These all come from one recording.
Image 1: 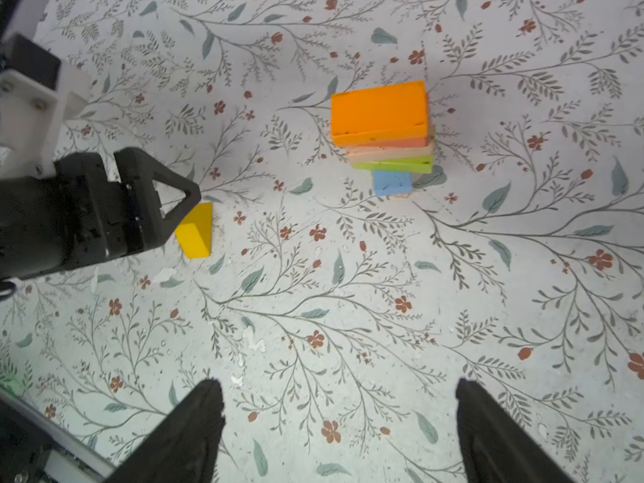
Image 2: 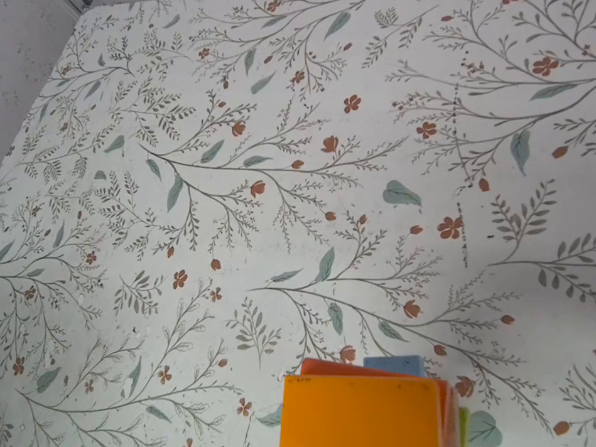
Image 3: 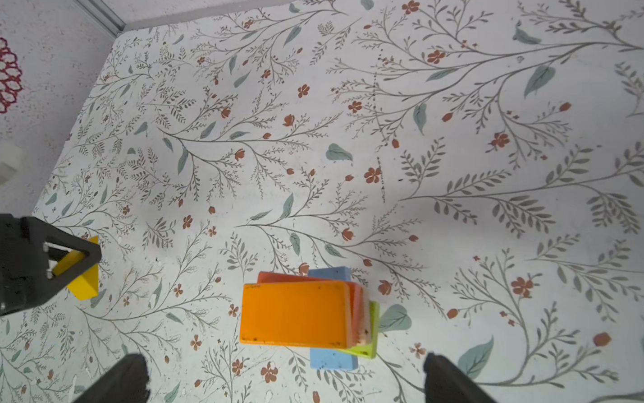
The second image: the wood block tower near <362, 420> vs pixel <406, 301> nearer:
The wood block tower near <362, 420>.
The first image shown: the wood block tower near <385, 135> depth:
19 cm.
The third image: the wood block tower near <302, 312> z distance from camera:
15 cm.
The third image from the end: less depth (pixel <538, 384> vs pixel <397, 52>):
Pixel <538, 384>.
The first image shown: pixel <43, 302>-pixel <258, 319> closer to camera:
Pixel <258, 319>.
